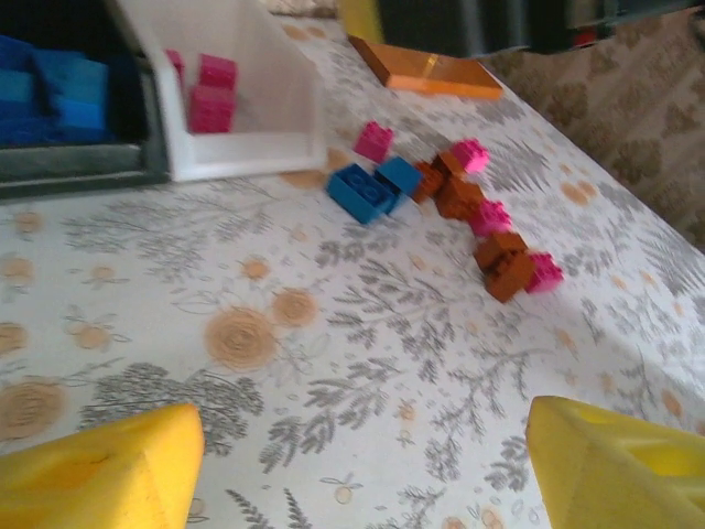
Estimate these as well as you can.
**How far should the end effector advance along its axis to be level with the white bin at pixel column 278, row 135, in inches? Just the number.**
10.2

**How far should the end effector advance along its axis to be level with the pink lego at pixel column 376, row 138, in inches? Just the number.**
14.0

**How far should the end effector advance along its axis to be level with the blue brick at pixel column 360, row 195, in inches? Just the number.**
10.5

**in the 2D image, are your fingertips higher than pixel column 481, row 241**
no

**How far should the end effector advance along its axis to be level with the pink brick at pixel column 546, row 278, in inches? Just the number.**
10.3

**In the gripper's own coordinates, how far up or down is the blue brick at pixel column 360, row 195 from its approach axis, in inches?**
down: 1.1

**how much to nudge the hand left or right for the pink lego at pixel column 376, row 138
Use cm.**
right: 1.6

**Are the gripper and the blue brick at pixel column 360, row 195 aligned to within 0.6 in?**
no

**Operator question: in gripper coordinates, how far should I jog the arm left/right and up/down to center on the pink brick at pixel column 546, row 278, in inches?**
right: 6.4, down: 4.0

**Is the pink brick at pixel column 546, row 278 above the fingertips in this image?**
yes

